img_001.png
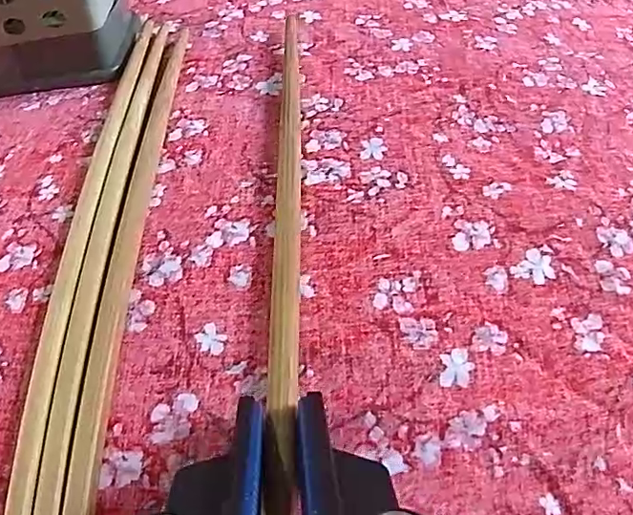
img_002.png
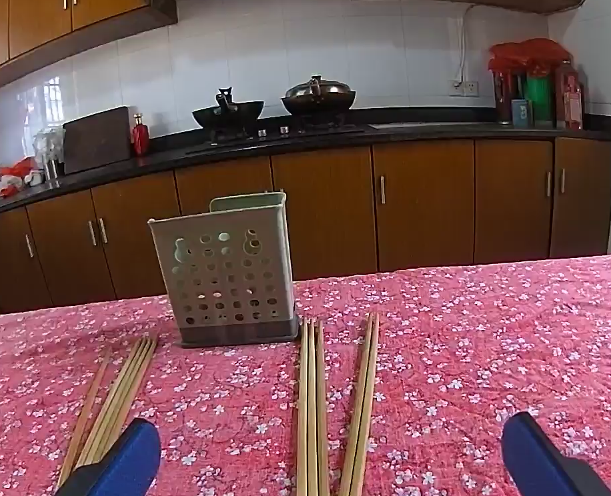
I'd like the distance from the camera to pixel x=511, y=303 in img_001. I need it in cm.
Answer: 14 cm
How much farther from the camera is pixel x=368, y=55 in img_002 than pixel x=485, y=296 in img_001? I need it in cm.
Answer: 172 cm
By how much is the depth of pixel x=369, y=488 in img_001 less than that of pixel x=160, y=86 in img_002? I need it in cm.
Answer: 180 cm
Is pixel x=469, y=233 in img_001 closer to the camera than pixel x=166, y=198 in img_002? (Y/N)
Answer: Y
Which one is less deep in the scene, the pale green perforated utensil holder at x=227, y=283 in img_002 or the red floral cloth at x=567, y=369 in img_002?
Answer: the red floral cloth
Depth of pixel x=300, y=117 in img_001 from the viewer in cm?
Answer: 19 cm
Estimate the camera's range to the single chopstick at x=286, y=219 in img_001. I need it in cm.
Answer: 16 cm
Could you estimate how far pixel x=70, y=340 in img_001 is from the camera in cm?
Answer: 13 cm
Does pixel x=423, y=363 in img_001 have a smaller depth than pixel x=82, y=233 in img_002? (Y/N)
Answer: Y
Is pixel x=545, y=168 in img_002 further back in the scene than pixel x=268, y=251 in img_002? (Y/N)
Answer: Y
